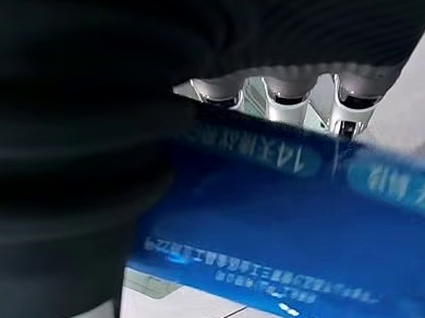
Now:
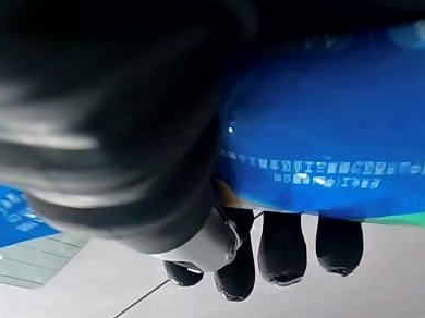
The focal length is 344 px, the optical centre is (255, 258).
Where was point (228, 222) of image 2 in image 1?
on the gripper
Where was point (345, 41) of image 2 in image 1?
moved
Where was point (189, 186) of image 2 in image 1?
on the gripper
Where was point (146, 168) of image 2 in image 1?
on the gripper
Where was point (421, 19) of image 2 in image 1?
on the gripper
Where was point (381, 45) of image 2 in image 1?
moved
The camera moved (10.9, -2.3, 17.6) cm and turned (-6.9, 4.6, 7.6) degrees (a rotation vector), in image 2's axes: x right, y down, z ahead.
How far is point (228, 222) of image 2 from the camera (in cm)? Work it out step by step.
Same point in image 1: it moves with the camera, so can't triangulate
Estimated depth ≈ 10.9 cm
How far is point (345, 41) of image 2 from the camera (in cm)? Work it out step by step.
Same point in image 1: it moved, so can't triangulate
Estimated depth ≈ 7.5 cm
